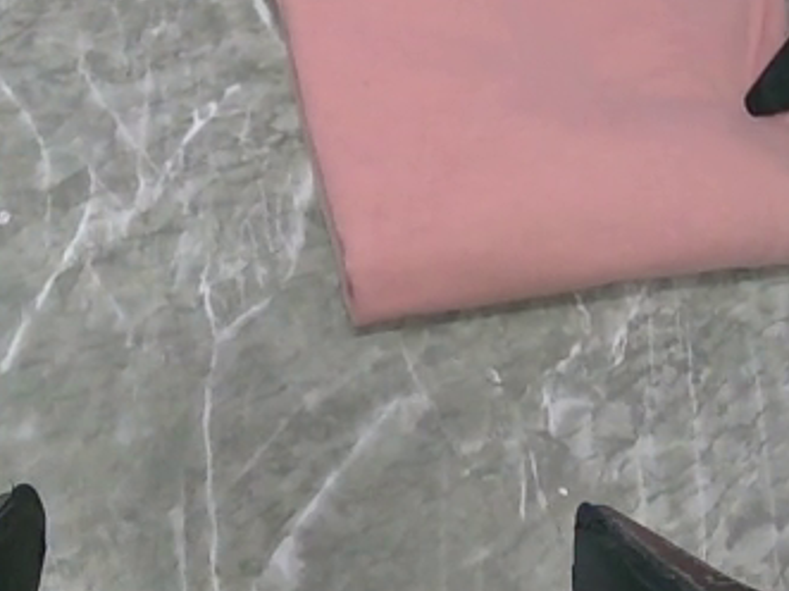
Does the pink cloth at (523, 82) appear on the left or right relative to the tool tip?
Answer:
Right.
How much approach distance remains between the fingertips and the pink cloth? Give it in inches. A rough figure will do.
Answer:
12 inches.
